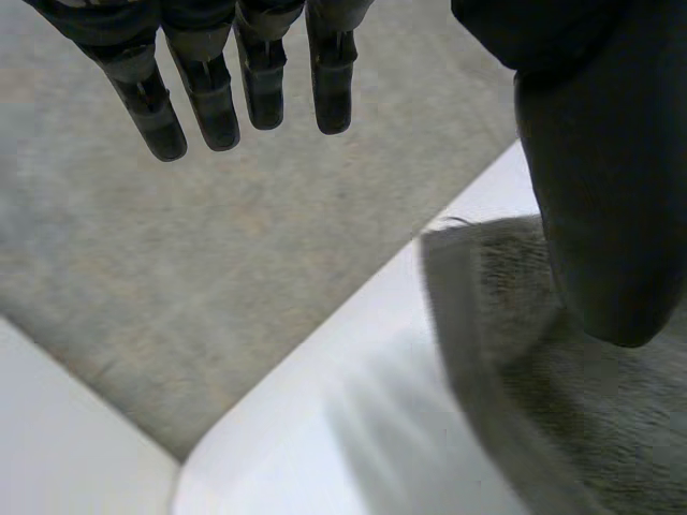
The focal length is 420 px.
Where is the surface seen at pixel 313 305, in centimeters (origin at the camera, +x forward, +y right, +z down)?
(51.8, -3.7, 5.4)

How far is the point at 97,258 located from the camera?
0.46m

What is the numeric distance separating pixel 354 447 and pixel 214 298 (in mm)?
279

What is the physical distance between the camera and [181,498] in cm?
41.3

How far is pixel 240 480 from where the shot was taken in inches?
13.89

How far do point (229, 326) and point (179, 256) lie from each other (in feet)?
0.33

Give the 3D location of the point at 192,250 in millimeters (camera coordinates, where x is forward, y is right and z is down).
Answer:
(480, -173, -12)

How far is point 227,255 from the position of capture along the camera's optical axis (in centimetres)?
48.9

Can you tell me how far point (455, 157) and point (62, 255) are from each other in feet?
1.54

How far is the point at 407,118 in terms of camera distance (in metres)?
0.52

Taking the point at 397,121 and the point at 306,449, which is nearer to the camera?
the point at 306,449

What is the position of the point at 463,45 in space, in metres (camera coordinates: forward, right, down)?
(0.519, 0.147, -0.268)

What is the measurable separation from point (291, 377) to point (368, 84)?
34.9cm

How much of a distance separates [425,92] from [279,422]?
411 mm

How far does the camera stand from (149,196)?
0.46 meters

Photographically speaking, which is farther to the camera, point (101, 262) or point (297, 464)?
point (101, 262)

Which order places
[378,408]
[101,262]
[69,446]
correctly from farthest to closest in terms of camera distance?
[101,262] > [69,446] > [378,408]

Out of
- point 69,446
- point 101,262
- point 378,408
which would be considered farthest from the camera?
point 101,262

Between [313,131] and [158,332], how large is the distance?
294 mm

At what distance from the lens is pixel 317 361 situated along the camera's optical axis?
44.0cm

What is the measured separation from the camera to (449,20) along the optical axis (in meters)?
0.51

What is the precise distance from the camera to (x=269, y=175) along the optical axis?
1.600 ft

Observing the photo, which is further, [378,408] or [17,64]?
[17,64]
